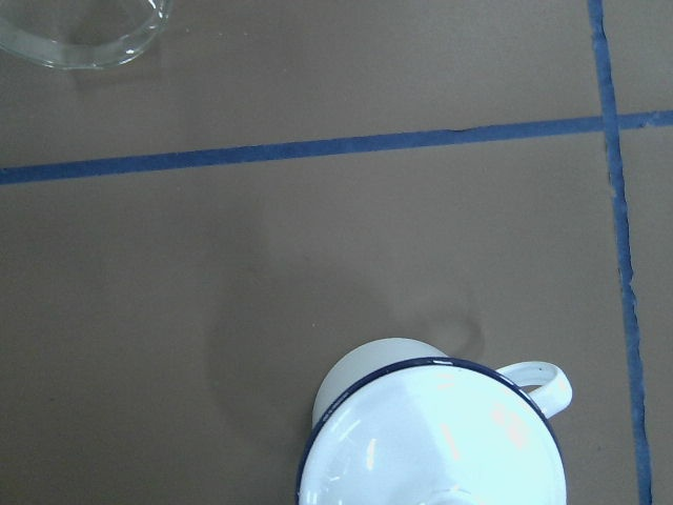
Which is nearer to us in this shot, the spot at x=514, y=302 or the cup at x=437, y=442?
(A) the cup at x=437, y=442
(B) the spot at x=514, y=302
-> (A)
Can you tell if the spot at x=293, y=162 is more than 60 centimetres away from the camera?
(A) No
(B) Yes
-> (A)
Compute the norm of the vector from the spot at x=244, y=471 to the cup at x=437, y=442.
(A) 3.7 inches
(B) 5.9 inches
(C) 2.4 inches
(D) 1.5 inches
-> (B)
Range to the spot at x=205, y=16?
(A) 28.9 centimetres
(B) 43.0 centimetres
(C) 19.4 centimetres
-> (A)
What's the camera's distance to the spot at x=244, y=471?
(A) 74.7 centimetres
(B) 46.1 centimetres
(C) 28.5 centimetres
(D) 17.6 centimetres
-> (C)
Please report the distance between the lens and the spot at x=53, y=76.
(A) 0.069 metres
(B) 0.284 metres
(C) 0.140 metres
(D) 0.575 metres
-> (B)
